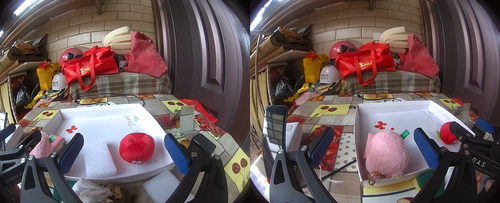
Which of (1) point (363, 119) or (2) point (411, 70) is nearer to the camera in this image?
(1) point (363, 119)

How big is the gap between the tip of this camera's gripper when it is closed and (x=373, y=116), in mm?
182

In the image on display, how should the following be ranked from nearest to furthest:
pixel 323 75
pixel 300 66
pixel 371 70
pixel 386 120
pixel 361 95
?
pixel 386 120 → pixel 361 95 → pixel 371 70 → pixel 323 75 → pixel 300 66

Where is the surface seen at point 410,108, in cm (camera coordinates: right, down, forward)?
(13.9, 2.5, 34.6)

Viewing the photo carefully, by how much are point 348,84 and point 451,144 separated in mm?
643

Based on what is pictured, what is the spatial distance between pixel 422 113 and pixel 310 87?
783mm

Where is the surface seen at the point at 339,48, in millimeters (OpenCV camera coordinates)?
(-262, -411, 625)

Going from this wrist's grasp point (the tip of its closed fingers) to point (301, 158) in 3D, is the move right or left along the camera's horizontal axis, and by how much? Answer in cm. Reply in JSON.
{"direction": "left", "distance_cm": 5.6}

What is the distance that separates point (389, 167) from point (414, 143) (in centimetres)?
12.8

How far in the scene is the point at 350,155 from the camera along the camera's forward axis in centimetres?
17.8

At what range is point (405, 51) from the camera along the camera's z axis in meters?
0.684

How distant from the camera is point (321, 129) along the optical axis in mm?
250

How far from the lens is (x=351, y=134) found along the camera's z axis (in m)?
0.244

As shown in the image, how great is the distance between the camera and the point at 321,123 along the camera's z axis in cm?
27.8

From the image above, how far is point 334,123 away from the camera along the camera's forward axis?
0.286 m

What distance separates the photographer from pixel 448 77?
1.998 feet

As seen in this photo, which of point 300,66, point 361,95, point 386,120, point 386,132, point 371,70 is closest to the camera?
point 386,132

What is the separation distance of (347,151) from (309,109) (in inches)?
11.62

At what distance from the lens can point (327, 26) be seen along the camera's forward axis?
700 mm

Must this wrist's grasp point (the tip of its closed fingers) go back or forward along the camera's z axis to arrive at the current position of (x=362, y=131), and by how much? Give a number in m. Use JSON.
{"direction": "forward", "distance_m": 0.117}

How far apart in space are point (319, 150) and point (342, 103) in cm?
38.5

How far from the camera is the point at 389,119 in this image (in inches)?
11.82

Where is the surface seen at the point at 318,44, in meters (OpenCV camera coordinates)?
(-0.585, -0.615, 0.766)

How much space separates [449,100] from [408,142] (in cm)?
44.3

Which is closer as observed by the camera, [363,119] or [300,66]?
[363,119]

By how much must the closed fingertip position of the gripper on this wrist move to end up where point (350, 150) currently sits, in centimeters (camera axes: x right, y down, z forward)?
(-5.2, 7.2, 6.2)

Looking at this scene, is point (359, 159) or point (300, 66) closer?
point (359, 159)
